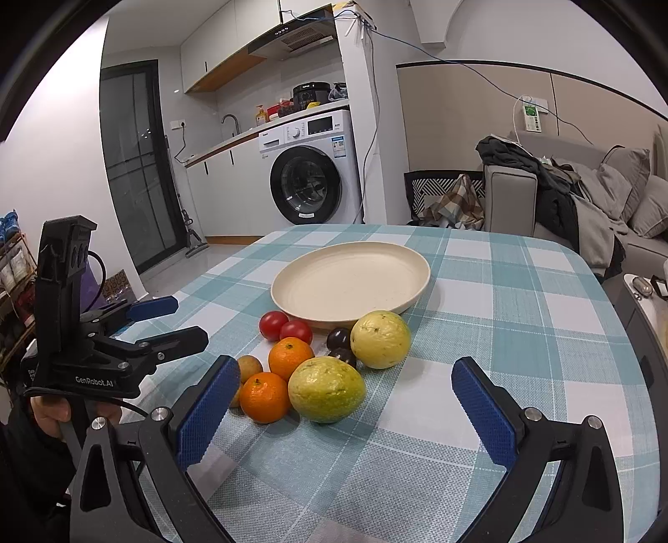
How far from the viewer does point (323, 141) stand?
114.6 cm

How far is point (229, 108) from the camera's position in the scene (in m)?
1.87

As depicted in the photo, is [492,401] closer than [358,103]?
Yes

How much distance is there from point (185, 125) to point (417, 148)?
6.979ft

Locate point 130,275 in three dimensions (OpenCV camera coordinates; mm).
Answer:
(-1366, -94, 1188)

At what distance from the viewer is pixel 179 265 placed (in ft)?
6.43

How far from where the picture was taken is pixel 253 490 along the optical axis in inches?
4.92

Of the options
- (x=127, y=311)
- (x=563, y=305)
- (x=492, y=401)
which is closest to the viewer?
(x=492, y=401)

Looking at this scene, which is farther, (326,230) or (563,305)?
(326,230)

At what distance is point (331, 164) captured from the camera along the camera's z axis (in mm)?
1179

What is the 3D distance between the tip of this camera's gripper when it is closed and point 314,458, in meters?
0.08

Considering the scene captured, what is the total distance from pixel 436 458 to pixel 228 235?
2.31 m

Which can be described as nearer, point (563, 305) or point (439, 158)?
point (563, 305)

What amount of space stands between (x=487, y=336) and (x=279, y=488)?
0.723ft

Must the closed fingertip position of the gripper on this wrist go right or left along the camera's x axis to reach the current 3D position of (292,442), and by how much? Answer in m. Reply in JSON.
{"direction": "left", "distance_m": 0.040}

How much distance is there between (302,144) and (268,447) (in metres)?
1.38

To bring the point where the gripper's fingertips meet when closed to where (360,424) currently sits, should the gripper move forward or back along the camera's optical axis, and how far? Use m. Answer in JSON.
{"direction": "forward", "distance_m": 0.038}

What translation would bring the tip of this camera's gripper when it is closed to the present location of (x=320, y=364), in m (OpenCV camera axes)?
(-0.018, 0.012, 0.033)

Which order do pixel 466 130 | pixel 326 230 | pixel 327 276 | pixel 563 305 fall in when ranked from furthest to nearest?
pixel 466 130, pixel 326 230, pixel 327 276, pixel 563 305

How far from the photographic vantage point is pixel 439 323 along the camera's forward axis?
24.9 cm

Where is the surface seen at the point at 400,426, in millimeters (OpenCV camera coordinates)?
(38, 97, 161)

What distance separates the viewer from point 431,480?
12.0cm

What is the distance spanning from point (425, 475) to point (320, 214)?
4.404ft

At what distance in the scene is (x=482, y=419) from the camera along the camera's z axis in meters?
0.07

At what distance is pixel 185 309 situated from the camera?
1.154 feet

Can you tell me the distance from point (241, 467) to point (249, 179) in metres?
1.84

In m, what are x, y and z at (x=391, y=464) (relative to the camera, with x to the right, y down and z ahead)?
(0.029, 0.113, 0.136)
